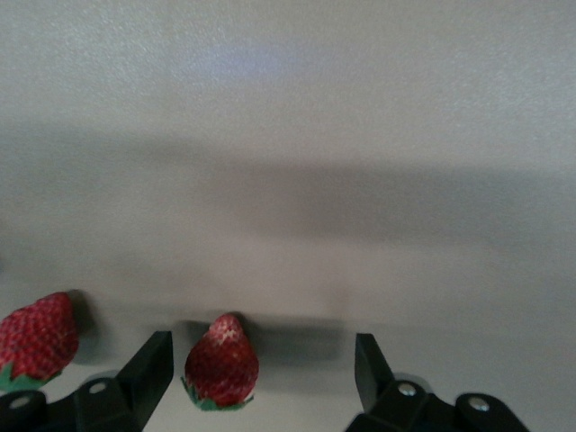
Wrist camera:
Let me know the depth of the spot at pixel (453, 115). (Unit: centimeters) 13.1
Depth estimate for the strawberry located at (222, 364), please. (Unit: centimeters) 14.1
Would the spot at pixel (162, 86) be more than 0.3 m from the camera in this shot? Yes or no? no
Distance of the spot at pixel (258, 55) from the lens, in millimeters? 126
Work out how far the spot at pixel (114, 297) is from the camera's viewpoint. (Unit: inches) 6.0
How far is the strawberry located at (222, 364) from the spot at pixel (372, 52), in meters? 0.134
